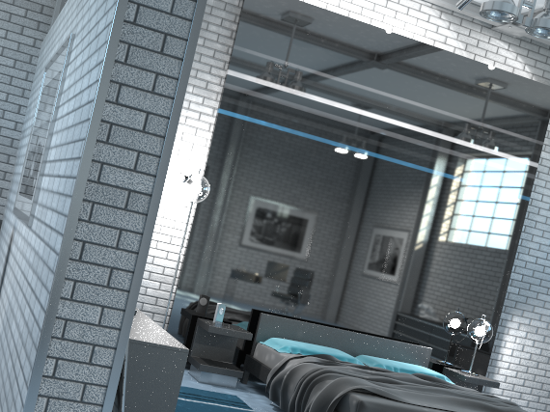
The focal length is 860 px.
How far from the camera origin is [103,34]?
3261 mm

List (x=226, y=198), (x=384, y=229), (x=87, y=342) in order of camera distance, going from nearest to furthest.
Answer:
(x=87, y=342), (x=226, y=198), (x=384, y=229)

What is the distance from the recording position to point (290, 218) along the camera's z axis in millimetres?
7967

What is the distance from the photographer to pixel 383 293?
27.3 feet

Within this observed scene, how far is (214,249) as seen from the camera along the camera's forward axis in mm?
7725

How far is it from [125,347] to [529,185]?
6.59m

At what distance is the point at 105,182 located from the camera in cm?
305

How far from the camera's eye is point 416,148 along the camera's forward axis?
8.38 m

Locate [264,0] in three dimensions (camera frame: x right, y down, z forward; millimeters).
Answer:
(-95, -1827, 7796)

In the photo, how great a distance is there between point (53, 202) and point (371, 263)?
16.5 ft

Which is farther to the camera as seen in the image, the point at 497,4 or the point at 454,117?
the point at 454,117

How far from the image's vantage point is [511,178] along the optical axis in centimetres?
877

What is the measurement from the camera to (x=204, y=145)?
781 cm

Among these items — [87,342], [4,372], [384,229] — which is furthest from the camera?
[384,229]

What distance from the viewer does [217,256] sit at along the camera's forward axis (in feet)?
25.4

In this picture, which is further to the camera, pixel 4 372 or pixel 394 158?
pixel 394 158

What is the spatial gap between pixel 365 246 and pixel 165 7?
17.7 ft

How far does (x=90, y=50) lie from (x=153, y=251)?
4.25 meters

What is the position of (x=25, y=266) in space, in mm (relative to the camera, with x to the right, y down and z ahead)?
(-1240, 301, 4202)

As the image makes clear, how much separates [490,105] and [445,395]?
3312mm

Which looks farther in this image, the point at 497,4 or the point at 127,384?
the point at 497,4

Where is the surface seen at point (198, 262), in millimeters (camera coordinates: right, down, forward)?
(-692, 514, 7679)

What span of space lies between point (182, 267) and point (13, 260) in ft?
8.99
